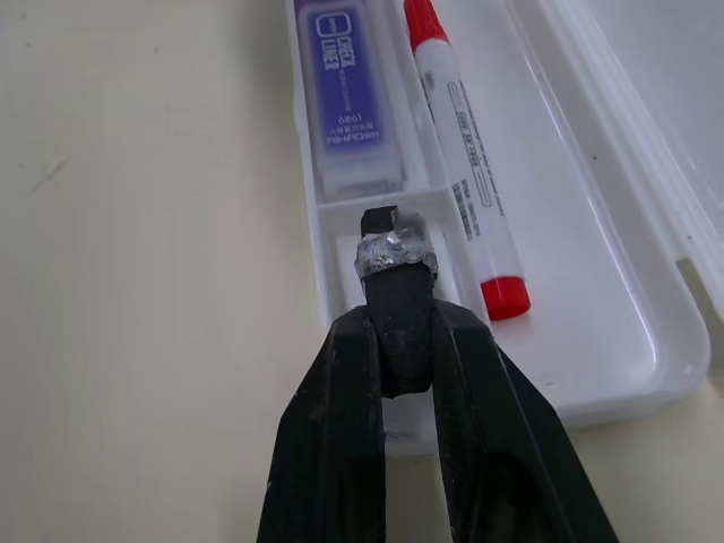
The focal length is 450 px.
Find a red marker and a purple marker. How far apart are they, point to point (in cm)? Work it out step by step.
Red marker: at (464, 171), depth: about 12.9 cm
Purple marker: at (350, 101), depth: about 13.7 cm
Offset across the image: about 4.1 cm
Depth offset = 13.7 - 12.9 = 0.8 cm
Distance = sqrt(offset across the image^2 + depth offset^2) = sqrt(4.1^2 + 0.8^2) = 4.2 cm
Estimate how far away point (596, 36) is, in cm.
14.9
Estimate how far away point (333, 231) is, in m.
0.129
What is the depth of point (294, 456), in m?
0.061
